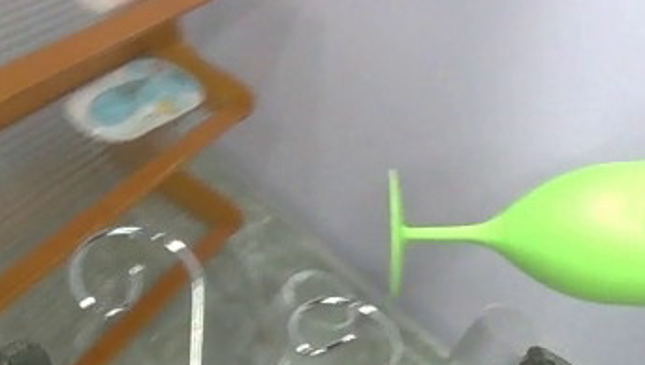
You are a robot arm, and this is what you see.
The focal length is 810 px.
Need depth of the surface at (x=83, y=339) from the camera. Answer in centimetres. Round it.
72 centimetres
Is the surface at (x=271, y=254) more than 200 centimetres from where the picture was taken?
No
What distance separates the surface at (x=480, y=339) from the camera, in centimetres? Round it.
94 centimetres
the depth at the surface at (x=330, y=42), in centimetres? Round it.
94 centimetres
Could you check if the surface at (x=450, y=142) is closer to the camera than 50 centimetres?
No
